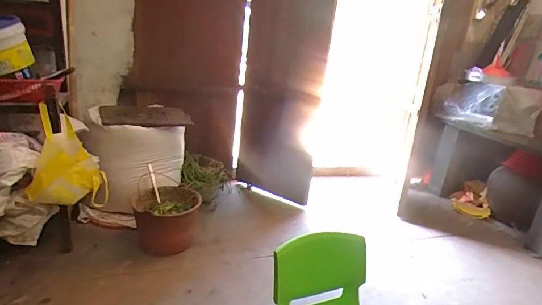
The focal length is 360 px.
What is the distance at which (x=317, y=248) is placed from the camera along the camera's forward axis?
101.4cm

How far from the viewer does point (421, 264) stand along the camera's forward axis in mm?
1849

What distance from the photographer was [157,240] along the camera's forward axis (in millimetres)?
1613

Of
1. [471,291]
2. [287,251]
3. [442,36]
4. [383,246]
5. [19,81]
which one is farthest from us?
[442,36]

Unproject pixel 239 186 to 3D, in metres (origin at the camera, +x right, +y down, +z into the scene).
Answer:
(-0.227, 0.244, 2.593)

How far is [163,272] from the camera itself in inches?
61.52

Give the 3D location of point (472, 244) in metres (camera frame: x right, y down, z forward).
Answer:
(1.205, 0.547, 2.146)

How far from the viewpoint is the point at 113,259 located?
1655 mm

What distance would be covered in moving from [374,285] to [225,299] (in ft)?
2.283

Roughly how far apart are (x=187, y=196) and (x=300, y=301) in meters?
1.037

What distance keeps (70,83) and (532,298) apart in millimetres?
2451

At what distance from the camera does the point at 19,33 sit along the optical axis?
4.784ft

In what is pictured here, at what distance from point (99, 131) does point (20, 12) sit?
2.641 feet

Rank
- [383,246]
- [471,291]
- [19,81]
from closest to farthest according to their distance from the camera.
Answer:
[19,81] < [471,291] < [383,246]

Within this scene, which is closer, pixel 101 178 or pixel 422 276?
pixel 101 178

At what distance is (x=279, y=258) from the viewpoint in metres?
0.949

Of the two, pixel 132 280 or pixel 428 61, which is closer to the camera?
pixel 132 280

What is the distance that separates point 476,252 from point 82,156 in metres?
2.135

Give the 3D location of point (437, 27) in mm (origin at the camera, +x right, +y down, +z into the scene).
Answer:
(1029, -772, 2228)

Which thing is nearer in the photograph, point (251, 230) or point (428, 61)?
point (251, 230)

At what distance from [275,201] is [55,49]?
147.1cm

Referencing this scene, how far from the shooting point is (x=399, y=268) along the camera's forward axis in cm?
177.8

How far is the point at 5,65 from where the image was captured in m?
1.483
